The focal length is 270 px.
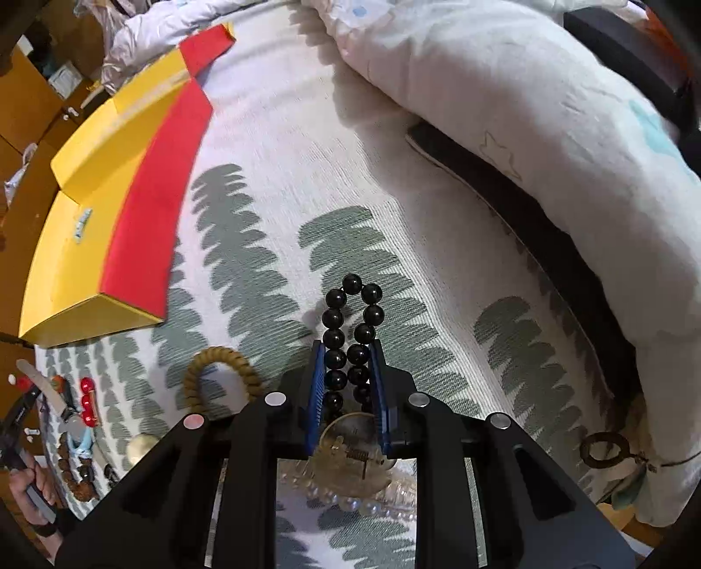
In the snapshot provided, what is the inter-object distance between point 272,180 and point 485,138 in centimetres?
14.4

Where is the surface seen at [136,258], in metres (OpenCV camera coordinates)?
(-0.127, -0.014, 0.129)

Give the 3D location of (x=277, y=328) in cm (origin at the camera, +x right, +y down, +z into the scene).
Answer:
(-3.8, 2.7, 14.8)

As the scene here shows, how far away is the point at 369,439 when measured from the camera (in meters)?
0.10

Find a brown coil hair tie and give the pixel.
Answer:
(219,372)

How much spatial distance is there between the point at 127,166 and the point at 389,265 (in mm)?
364

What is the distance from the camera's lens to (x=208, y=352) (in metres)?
0.14

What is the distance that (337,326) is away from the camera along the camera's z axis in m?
0.12

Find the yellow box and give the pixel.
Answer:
[88, 245]

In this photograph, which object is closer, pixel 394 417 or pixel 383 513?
pixel 394 417

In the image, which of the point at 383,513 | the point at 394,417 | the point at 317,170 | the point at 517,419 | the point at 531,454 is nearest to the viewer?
the point at 531,454

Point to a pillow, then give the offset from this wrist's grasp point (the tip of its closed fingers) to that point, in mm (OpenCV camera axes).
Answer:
(526, 109), offset (79, -113, -47)

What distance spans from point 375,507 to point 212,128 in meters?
0.33

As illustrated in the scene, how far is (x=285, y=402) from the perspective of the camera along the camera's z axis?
7.3 cm

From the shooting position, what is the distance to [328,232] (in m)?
0.16

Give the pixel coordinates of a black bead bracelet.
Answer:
[351, 324]

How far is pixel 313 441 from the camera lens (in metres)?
0.07

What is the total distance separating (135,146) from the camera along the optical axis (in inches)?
9.59

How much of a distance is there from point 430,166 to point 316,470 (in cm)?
19.9

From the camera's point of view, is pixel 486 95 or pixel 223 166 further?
pixel 223 166

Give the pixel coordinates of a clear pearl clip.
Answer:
[351, 477]

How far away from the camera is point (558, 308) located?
0.14 m
